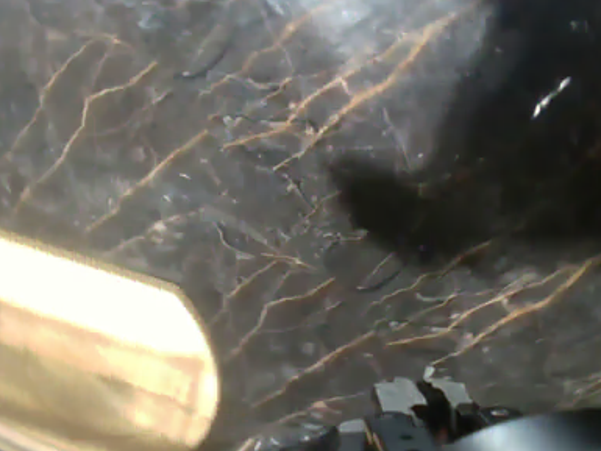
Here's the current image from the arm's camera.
Q1. How far is point column 325, row 351 from me, looking through this camera in m? Just the number.
A1. 0.407

Q2. How far is point column 586, row 209 from me, looking through this camera in m? Just the number.
A2. 0.355

Q3. How far is point column 163, row 256 from me, looking through this camera in m? Just the number.
A3. 0.395

Q4. How far is point column 50, row 74 from me, looking through this camera in m? Just the number.
A4. 0.362

Q5. How far is point column 573, row 38 from me, looking through this camera in m? Just the number.
A5. 0.324

Q6. How far is point column 5, row 13 from me, looking through this camera in m? Just the number.
A6. 0.352

Q7. Where along the depth axis is point column 177, row 195, counting from the camera in m? Just the number.
A7. 0.379

Q8. Between point column 163, row 256 and point column 573, row 38, how far is it in m? Just the number.
A8. 0.236

